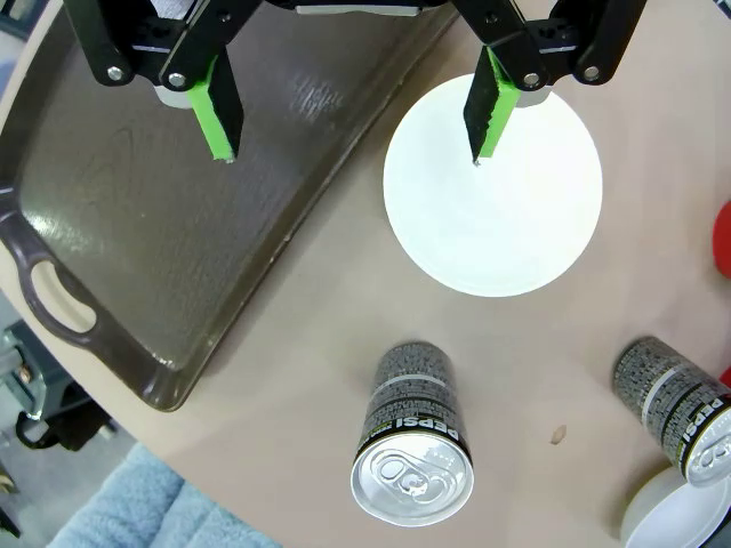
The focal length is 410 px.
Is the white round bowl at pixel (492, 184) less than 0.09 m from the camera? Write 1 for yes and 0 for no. 0
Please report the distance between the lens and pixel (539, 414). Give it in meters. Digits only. 0.260
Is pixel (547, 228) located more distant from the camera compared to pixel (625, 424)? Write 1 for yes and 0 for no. 0
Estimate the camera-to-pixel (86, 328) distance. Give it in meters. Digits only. 0.275
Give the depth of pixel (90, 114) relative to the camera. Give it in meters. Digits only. 0.254
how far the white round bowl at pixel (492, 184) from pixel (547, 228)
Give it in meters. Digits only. 0.036
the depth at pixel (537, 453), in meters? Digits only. 0.266
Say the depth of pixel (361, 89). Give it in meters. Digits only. 0.236
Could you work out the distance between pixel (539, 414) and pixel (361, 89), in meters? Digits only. 0.248
